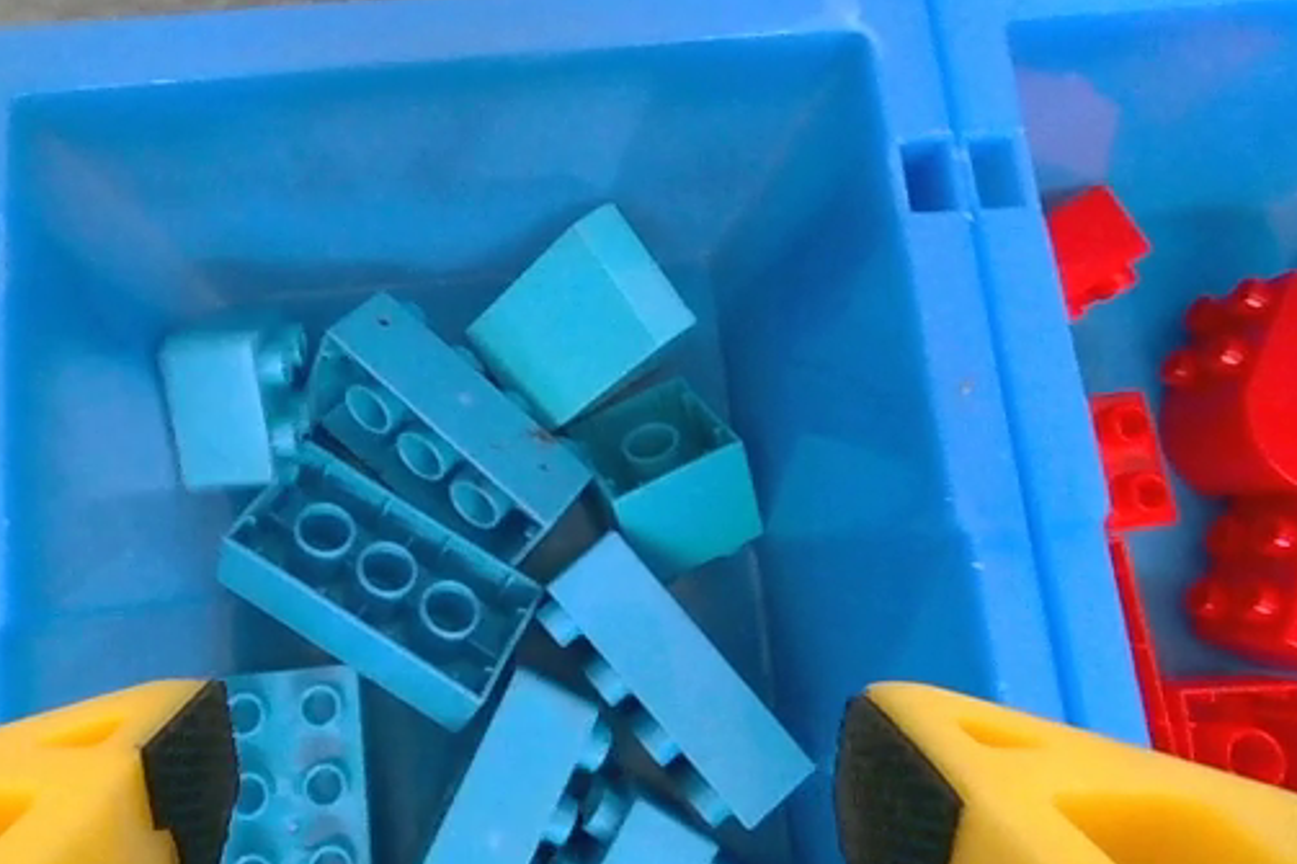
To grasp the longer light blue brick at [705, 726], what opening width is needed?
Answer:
0.025 m.
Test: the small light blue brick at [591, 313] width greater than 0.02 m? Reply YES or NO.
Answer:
YES.
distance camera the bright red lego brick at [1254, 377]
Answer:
0.228 m.
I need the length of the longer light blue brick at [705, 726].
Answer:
0.062 m.
